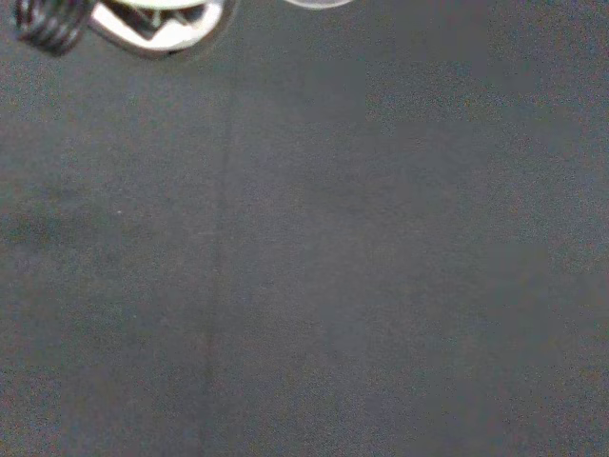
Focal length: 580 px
Hey, which is nearer the camera, the spot at (76, 149) or the spot at (17, 415)? the spot at (17, 415)
how far away is the spot at (382, 184) from the spot at (331, 350)
[cm] Roughly is fine. 11 cm
Distance, the spot at (97, 157) to the spot at (520, 29) (cm)? Roughly is fine. 37 cm
